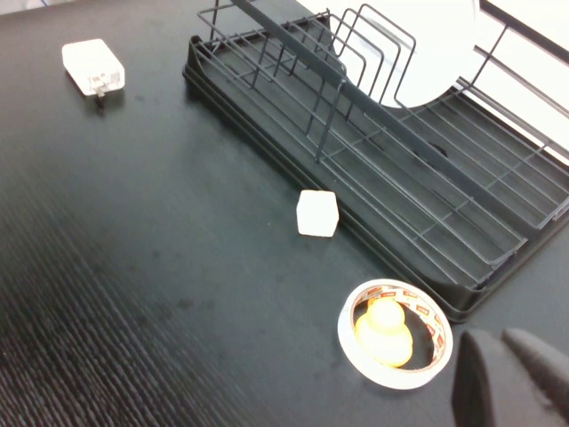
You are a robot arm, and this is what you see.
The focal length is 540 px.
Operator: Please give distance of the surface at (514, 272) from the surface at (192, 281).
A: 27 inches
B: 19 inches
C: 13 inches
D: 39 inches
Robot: C
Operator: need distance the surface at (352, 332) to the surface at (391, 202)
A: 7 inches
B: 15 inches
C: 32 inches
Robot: A
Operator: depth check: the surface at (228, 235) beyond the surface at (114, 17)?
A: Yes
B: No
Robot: B
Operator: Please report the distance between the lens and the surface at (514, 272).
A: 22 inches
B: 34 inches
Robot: A
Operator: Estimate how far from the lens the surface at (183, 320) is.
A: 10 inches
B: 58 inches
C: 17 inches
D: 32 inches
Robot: C
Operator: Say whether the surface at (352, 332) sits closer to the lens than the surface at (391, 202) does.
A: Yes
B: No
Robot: A
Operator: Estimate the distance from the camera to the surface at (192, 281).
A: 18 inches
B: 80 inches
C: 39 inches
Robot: A
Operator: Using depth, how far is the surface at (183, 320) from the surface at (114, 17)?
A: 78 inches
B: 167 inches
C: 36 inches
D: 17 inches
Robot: D
